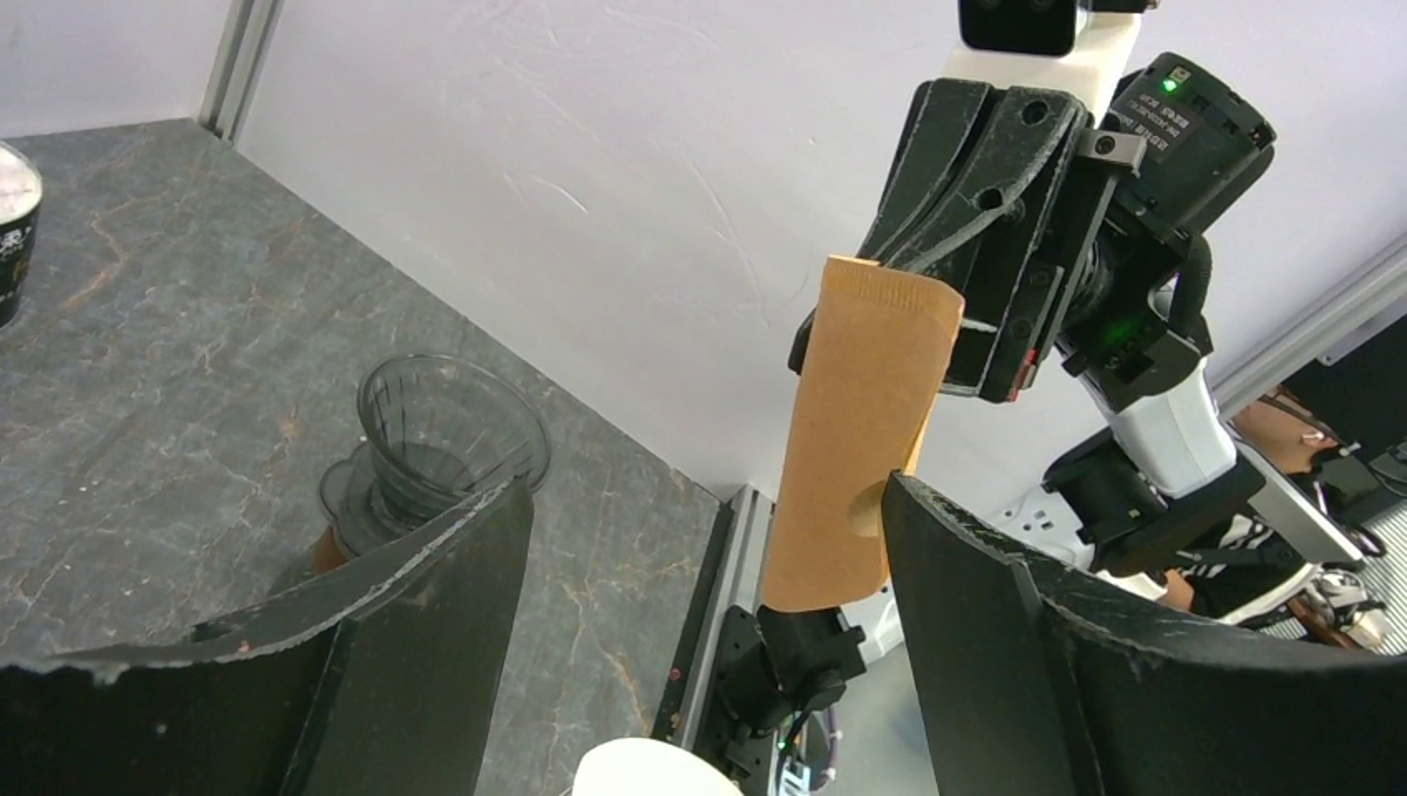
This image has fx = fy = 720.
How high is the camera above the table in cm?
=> 46.6 centimeters
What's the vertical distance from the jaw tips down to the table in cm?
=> 38.3 centimeters
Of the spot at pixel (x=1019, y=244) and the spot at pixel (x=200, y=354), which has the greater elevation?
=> the spot at pixel (x=1019, y=244)
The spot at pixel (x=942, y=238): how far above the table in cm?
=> 43.8 centimeters
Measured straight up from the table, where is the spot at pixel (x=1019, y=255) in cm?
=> 44.7 centimeters
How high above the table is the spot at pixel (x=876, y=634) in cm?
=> 16.5 centimeters
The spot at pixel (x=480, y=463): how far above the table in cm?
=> 17.8 centimeters
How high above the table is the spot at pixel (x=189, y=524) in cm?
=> 0.0 centimeters
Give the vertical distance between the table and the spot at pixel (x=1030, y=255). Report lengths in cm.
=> 44.9 centimeters
